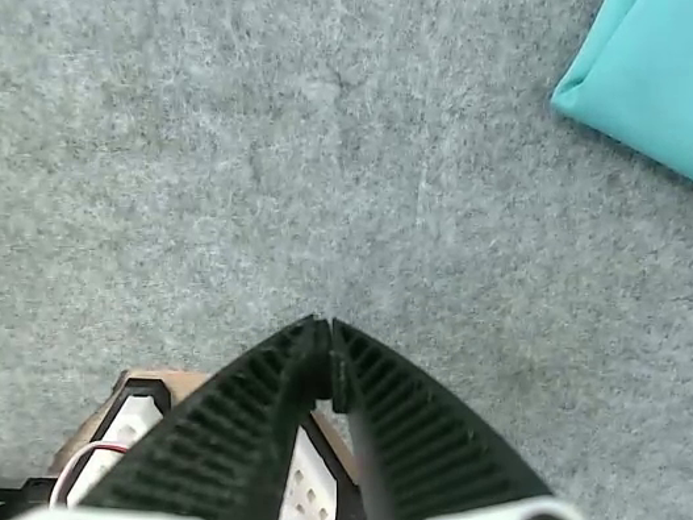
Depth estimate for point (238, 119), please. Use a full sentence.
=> The depth of point (238, 119) is 0.212 metres.
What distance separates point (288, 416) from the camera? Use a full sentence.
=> From the viewpoint of this photo, point (288, 416) is 0.110 metres away.
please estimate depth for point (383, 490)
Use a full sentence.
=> From the lens, point (383, 490) is about 0.090 metres away.
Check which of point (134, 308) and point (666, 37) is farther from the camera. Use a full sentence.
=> Seen from the camera, of point (134, 308) and point (666, 37) the further one is point (134, 308).
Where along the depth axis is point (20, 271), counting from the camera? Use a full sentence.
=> The estimated depth of point (20, 271) from the camera is 0.230 metres.
